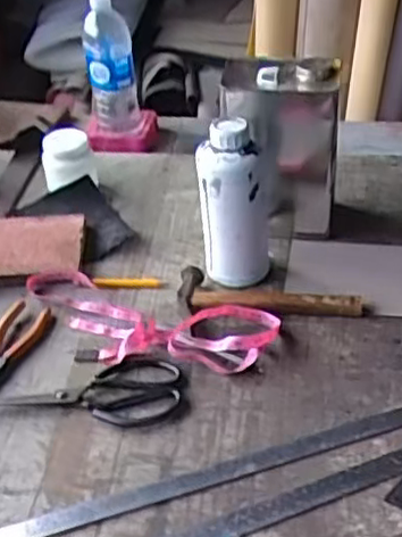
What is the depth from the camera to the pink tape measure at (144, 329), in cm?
91.5
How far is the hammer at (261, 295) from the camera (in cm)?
96.4
